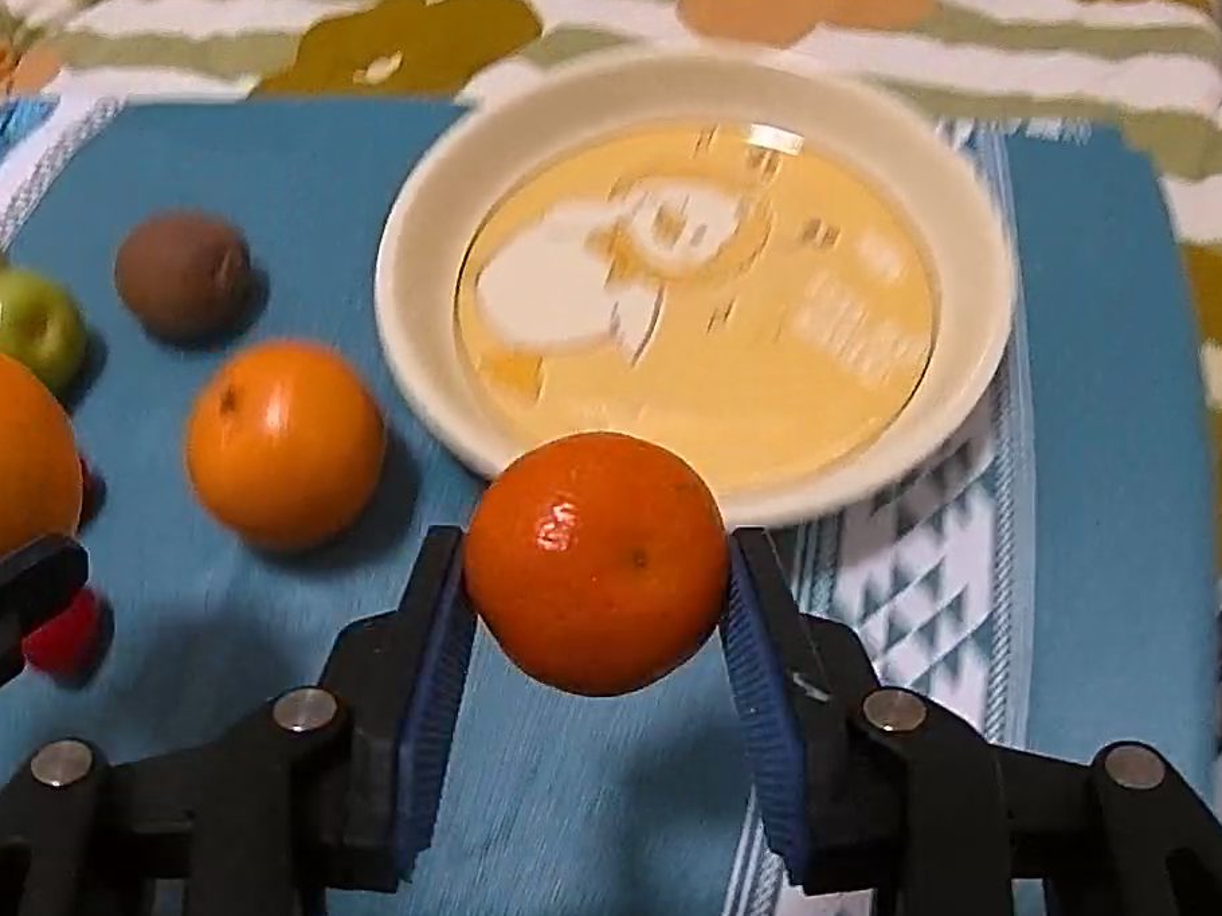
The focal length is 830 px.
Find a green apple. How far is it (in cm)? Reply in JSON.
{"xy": [23, 324], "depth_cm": 25.7}
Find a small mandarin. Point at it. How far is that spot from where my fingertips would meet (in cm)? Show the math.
Where the fingertips would meet: at (598, 575), depth ~ 12.9 cm
Small mandarin: at (598, 566), depth ~ 10.0 cm
Ahead = object depth - fingertip depth = 10.0 - 12.9 = -2.9 cm
Right of the fingertips ~ 0.0 cm
Down from the fingertips ~ -0.9 cm
Distance = sqrt(ahead**2 + right**2 + down**2) = sqrt((-2.9)**2 + 0.0**2 + (-0.9)**2) = 3.0 cm
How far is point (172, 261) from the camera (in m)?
0.27
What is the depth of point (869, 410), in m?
0.24
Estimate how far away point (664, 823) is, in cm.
18.2
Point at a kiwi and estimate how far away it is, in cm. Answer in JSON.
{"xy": [184, 266], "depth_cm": 27.2}
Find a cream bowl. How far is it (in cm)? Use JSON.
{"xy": [430, 196], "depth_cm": 27.8}
